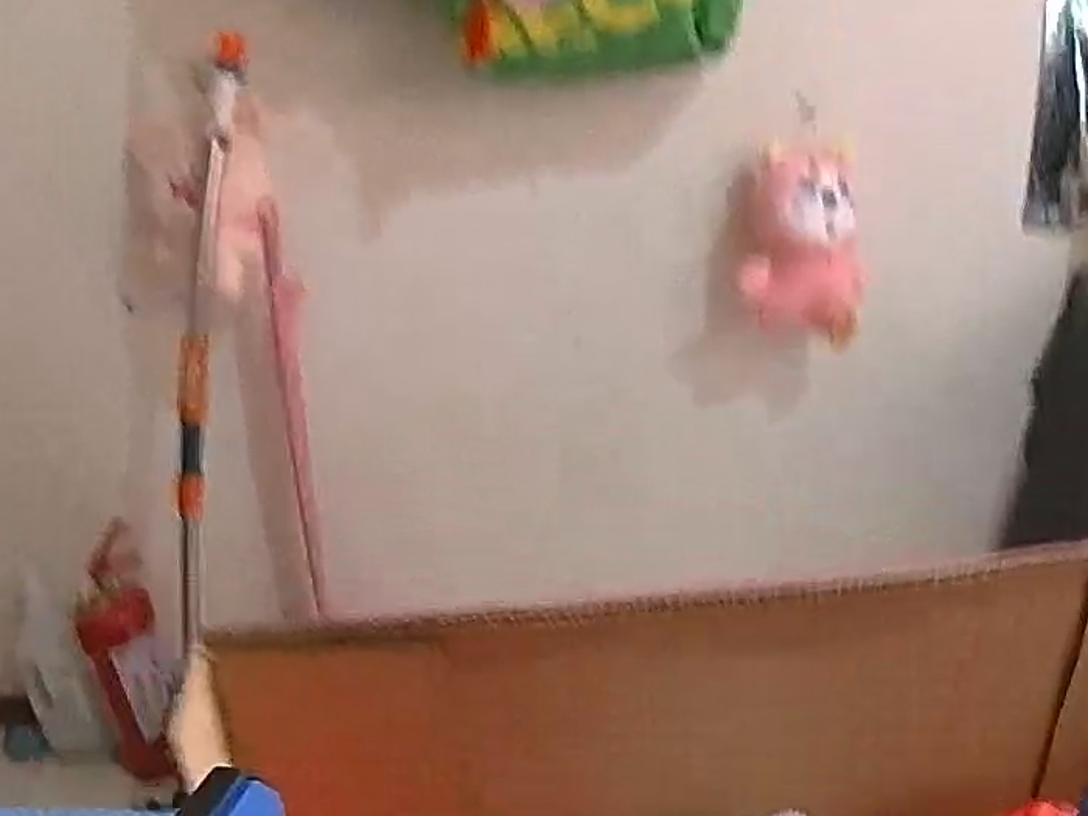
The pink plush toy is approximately 13.4 cm in width.
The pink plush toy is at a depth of 113.5 cm.
